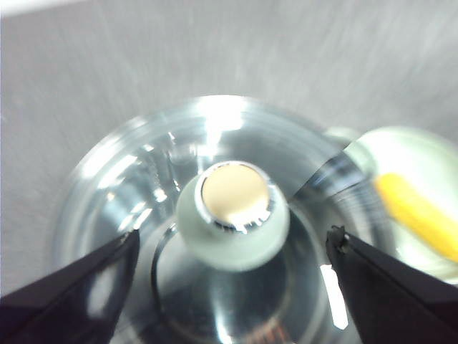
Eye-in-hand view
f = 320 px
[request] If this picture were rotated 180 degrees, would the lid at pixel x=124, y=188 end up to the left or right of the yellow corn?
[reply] right
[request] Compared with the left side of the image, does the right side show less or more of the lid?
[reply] less
